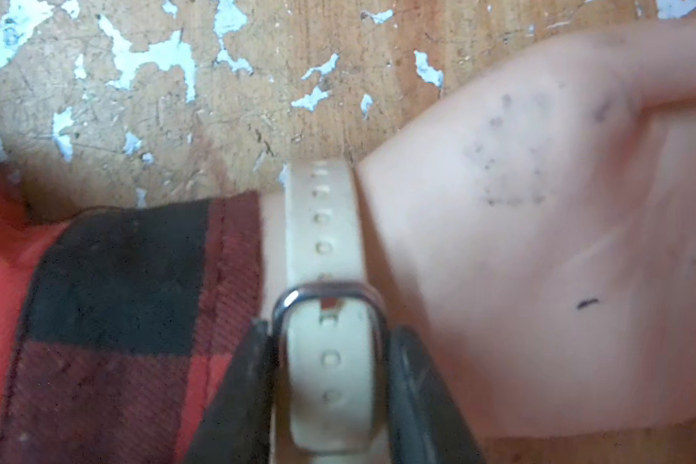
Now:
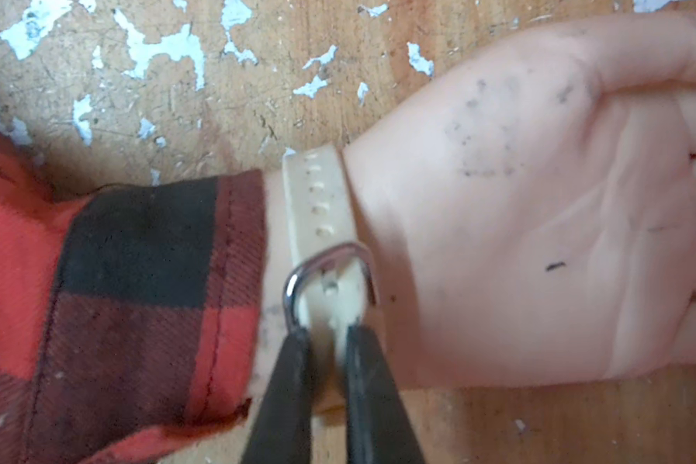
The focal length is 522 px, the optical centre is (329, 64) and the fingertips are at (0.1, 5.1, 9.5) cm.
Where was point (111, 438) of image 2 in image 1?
out of view
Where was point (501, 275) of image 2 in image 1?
[528, 315]
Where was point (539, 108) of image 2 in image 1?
[573, 127]
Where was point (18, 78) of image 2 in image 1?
out of view
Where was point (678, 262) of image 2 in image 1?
out of view
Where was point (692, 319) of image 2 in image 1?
out of view
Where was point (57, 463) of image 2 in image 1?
out of view
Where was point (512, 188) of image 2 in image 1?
[541, 217]
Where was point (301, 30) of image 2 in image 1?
[300, 37]
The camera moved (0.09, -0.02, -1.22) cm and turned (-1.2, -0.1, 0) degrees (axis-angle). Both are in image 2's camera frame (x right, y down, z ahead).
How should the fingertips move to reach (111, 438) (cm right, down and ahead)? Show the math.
In image 1: out of view, so can't triangulate
Depth ≈ 10.4 cm
Right of the camera ≈ -4.3 cm
Down from the camera ≈ 7.0 cm
Offset = (right, down, depth) - fingertips = (-4.3, 7.0, 10.4) - (0.1, 5.1, 9.5) = (-4.4, 1.9, 0.9) cm
Between the fingers? no
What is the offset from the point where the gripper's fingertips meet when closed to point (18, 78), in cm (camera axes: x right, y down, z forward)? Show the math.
In image 1: out of view, so can't triangulate
Depth ≈ 16.6 cm
Right of the camera = (x - centre x) * depth / focal length = (18 - 329) * 16.6 / 522 = -9.9 cm
Down from the camera = (y - centre y) * depth / focal length = (78 - 64) * 16.6 / 522 = 0.4 cm
Offset = (right, down, depth) - fingertips = (-9.9, 0.4, 16.6) - (0.1, 5.1, 9.5) = (-10.0, -4.7, 7.1) cm
Between the fingers? no
